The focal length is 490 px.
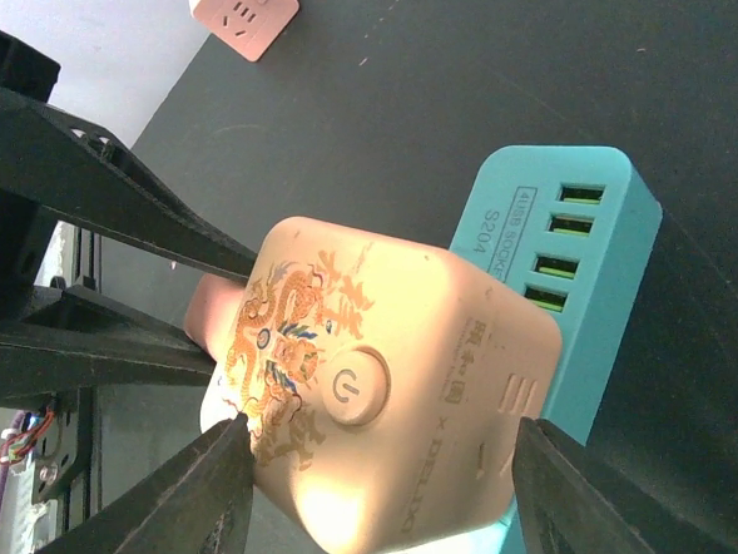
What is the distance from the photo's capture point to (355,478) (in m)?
0.08

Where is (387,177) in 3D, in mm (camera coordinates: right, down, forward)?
(9, -48, 236)

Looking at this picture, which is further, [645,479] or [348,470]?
[645,479]

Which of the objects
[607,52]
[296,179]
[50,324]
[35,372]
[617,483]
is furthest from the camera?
[296,179]

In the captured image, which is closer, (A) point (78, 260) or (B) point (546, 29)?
(B) point (546, 29)

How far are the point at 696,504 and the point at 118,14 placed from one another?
1.982 feet

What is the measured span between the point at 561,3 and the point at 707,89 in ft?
0.26

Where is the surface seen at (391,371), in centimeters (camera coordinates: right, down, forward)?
(0.4, 1.5, 7.8)

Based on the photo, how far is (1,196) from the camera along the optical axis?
0.412 feet

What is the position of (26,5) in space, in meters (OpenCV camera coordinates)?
(-0.332, -0.264, 0.474)

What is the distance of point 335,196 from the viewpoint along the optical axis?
26.0 centimetres

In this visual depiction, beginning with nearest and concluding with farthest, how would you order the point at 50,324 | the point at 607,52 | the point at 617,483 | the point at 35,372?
the point at 617,483 < the point at 35,372 < the point at 50,324 < the point at 607,52

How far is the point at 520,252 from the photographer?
13.1cm

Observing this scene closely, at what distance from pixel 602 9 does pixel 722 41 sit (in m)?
0.05

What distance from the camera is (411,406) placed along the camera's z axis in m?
0.08

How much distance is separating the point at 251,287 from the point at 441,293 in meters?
0.05

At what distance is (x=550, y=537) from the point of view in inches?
3.26

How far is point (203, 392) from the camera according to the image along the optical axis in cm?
28.3

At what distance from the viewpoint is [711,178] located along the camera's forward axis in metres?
0.14

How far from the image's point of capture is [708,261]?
0.14 m

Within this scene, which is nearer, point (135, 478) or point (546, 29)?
point (546, 29)

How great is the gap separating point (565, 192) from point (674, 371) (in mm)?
57

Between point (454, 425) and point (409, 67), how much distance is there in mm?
216
